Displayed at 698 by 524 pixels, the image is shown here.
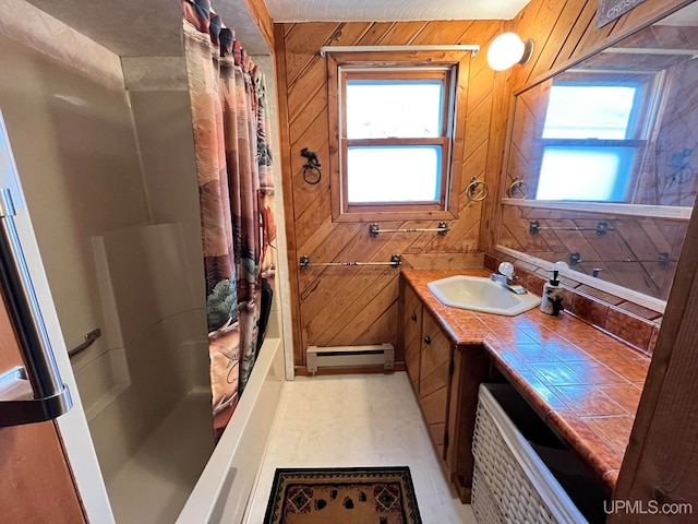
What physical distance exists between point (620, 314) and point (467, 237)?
1041 mm

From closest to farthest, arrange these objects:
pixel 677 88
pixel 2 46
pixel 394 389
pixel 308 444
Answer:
1. pixel 677 88
2. pixel 2 46
3. pixel 308 444
4. pixel 394 389

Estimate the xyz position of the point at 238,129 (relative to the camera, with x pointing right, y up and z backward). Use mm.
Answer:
(-481, 575, -1262)

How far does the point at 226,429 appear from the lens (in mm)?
1207

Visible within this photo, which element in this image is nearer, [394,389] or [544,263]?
[544,263]

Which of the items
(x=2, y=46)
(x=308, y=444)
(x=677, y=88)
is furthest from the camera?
(x=308, y=444)

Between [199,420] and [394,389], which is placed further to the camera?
[394,389]

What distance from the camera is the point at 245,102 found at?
1296 millimetres

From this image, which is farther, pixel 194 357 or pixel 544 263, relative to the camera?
pixel 194 357

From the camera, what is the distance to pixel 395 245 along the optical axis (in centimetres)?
205

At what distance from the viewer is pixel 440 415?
4.69ft

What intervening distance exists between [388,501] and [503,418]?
0.76m

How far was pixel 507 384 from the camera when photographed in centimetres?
116

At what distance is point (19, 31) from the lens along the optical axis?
45.4 inches

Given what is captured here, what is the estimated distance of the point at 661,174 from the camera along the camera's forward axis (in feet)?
3.18

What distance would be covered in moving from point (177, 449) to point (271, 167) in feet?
5.16

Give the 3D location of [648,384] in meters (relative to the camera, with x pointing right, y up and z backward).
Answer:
(0.45, -0.19, -0.44)

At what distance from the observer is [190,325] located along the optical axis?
6.25 feet

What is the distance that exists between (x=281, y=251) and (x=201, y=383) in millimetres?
1020

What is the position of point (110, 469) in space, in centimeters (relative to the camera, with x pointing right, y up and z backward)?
(-107, -93, -131)

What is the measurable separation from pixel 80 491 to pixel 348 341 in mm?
1805

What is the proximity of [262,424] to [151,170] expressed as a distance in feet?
5.31

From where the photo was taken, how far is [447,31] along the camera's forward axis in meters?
1.76
